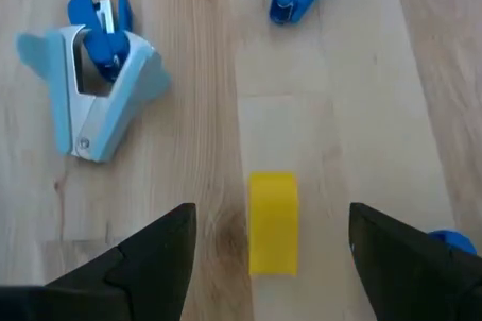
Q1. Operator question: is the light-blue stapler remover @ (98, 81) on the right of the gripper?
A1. no

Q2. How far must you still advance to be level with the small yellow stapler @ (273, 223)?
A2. 1.0 centimeters from the fingertips.

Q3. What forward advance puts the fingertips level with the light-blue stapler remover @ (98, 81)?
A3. Around 6.4 centimeters to go.

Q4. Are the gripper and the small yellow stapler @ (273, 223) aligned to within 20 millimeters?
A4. yes

